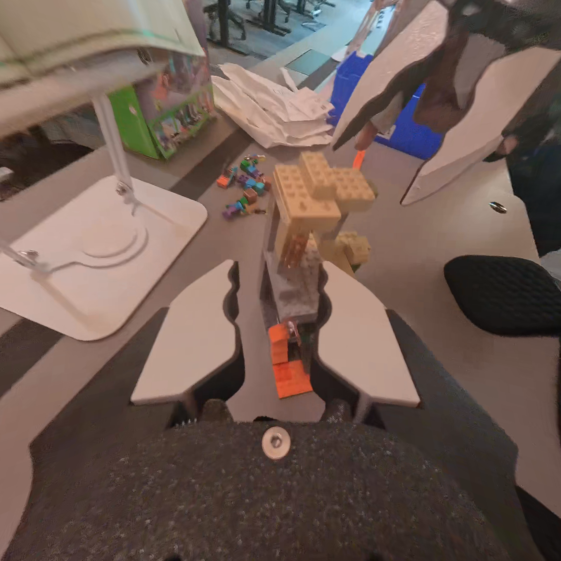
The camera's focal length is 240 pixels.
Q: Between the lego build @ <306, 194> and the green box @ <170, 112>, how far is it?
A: About 364 millimeters.
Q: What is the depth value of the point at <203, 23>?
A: About 376 millimeters.
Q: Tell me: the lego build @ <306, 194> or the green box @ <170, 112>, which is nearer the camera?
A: The lego build.
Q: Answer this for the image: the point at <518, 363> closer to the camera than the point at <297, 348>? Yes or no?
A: No.
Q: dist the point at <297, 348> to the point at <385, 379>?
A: About 200 millimeters.
